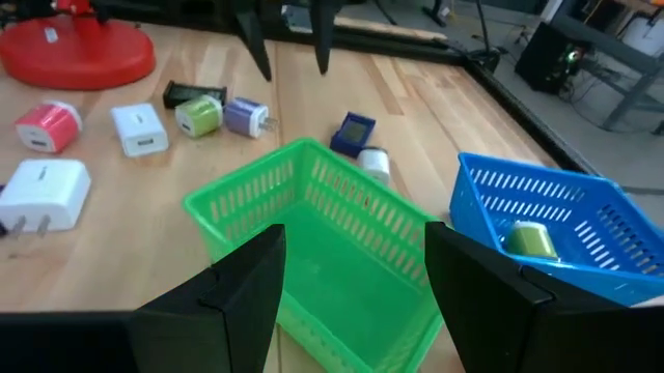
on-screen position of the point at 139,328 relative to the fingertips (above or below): Below
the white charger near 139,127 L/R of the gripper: Left
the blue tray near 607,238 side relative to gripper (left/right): Right
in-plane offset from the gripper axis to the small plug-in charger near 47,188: Left by 19.8 centimetres, then down by 2.5 centimetres
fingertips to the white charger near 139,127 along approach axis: 19.2 centimetres
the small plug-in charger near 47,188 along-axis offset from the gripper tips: 10.9 centimetres
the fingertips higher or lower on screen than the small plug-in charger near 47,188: Lower
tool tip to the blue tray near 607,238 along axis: 16.2 centimetres
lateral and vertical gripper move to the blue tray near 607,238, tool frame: Right by 23.1 centimetres, then down by 9.3 centimetres
